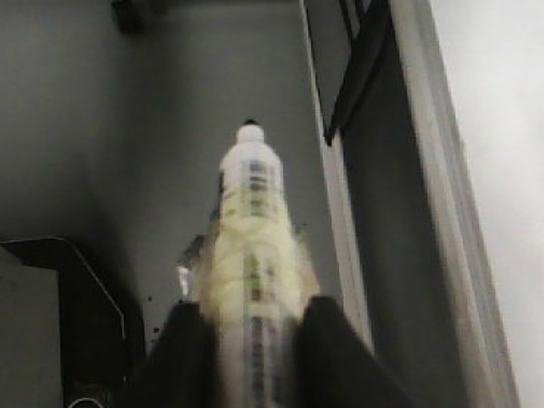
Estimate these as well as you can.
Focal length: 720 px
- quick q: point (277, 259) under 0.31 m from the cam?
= Yes.
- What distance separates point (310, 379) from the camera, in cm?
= 9.8
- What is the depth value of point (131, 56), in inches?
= 50.3
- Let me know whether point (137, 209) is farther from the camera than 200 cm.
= No.
